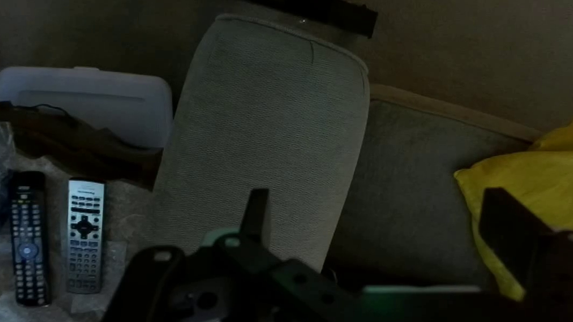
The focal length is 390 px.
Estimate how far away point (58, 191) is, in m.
0.60
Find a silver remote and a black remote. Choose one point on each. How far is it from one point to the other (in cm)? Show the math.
Silver remote: at (85, 191), depth ≈ 59.1 cm
Black remote: at (28, 231), depth ≈ 58.9 cm
Gap in the image plane ≈ 10.3 cm
Depth gap = 59.1 - 58.9 = 0.2 cm
Straight-line distance = sqrt(gap in the image plane^2 + depth gap^2) = sqrt(10.3^2 + 0.2^2) = 10.3 cm
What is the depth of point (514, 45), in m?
1.18
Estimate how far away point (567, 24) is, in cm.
118.6
